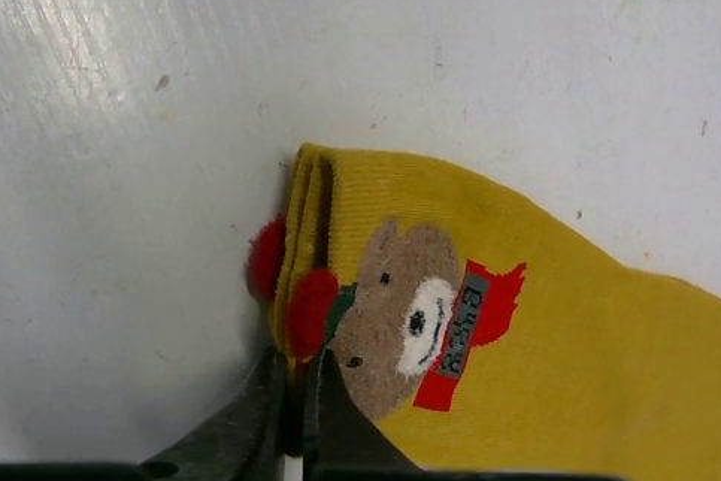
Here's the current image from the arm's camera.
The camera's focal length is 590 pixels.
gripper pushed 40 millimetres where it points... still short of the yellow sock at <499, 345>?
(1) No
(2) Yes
1
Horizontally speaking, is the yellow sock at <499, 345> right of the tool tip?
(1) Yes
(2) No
1
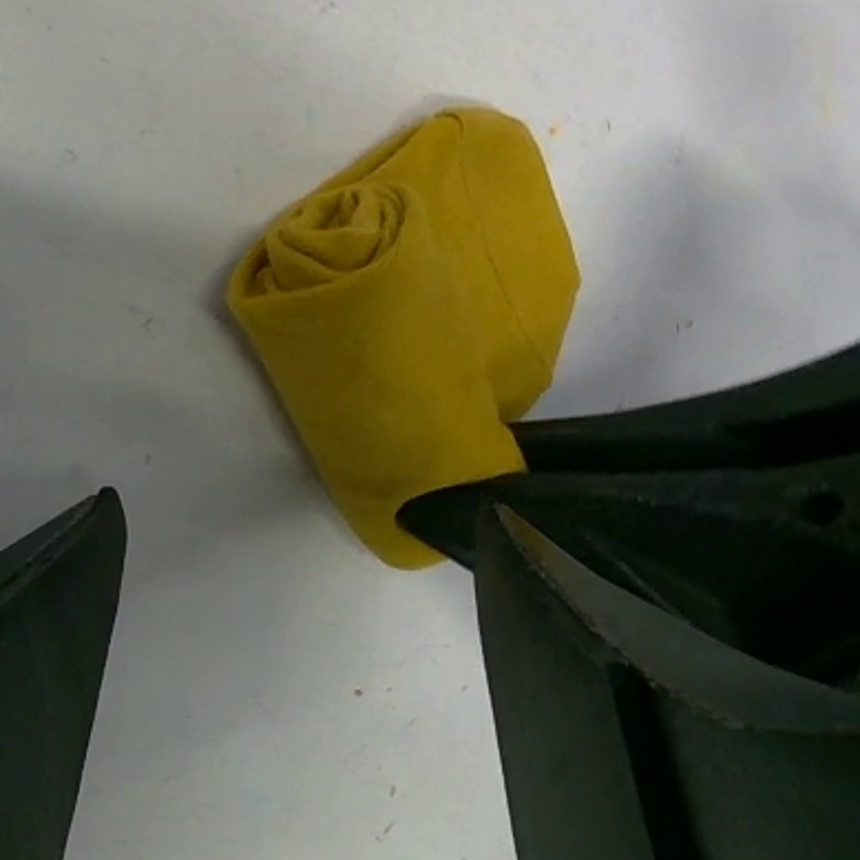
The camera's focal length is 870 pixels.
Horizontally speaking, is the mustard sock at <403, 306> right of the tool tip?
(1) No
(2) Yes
2
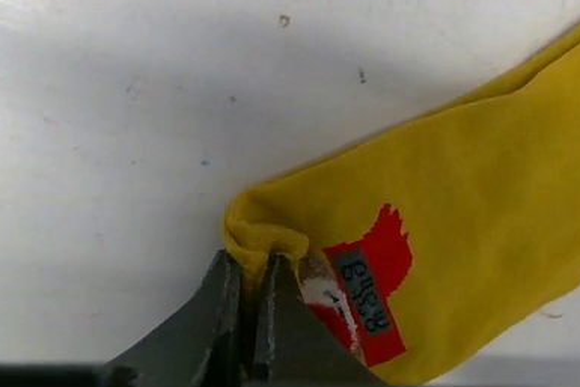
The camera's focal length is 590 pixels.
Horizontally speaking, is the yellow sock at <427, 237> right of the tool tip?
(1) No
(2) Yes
2
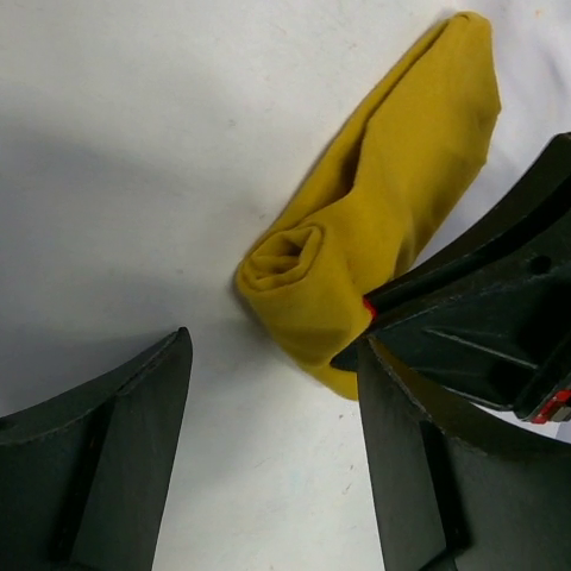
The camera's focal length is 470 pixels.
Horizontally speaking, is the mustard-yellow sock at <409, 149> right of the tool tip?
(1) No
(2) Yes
2
